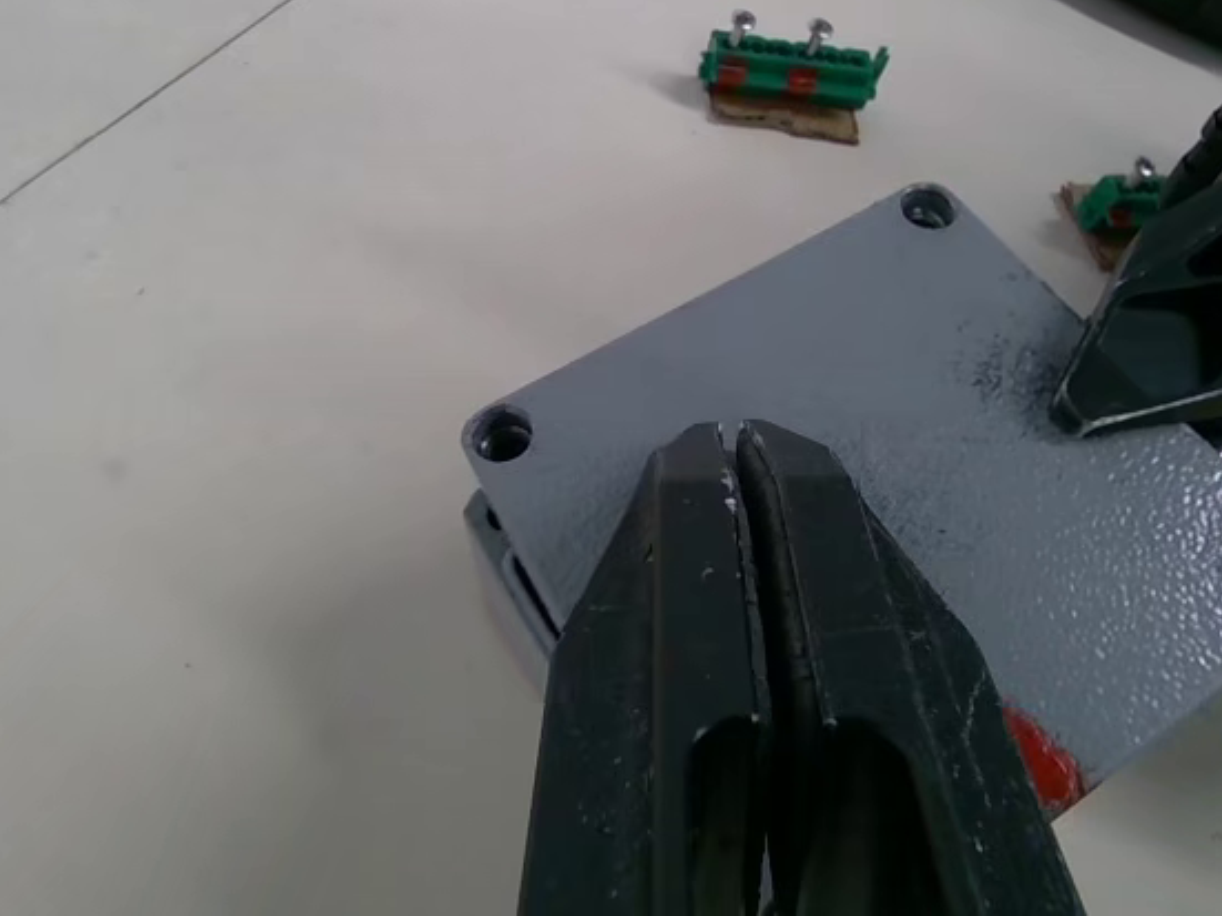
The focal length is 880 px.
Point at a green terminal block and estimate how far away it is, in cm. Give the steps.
Location: (759, 67)
Endpoints: (708, 48), (882, 72)
Apparent span = √((882 − 708)² + (72 − 48)²) = 176 px
Physical span ≈ 4.7 cm
Distance = focal length × physical span / apparent span = 880 × 4.7 / 176 = 23.5 cm
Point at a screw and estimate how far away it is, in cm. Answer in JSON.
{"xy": [744, 18], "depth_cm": 21.7}
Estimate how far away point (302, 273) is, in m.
0.180
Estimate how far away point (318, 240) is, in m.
0.185
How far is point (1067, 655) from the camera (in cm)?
9.4
